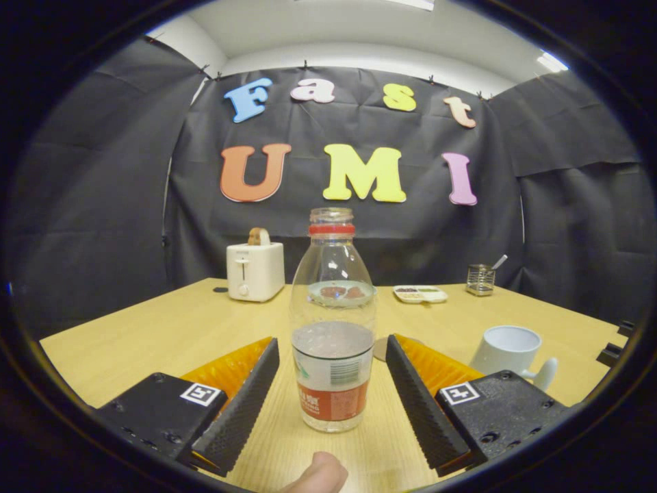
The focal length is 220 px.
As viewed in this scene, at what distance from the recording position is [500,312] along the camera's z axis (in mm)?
416

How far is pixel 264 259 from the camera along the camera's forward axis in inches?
22.56

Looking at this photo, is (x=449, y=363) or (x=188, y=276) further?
(x=188, y=276)

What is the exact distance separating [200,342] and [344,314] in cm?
31.9

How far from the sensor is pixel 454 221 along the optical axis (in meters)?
0.872

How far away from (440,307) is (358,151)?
78.8 cm

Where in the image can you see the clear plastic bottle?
(332, 322)

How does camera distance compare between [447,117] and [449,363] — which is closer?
[449,363]

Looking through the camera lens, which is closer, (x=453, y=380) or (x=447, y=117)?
(x=453, y=380)

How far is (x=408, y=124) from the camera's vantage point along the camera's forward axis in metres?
0.892

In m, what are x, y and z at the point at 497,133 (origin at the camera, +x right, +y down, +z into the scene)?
(1.002, -0.779, 0.830)

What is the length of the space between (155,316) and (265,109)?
112.4cm

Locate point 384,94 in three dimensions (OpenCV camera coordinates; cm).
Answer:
(30.2, -95.4, 88.3)

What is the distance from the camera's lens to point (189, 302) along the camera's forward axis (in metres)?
0.510

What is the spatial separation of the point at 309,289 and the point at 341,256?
3.4 centimetres

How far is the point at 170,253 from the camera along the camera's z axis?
85.9cm

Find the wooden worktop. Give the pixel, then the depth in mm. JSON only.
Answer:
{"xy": [161, 335], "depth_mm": 288}

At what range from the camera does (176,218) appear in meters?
0.859

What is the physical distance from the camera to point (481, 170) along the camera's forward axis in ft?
2.822
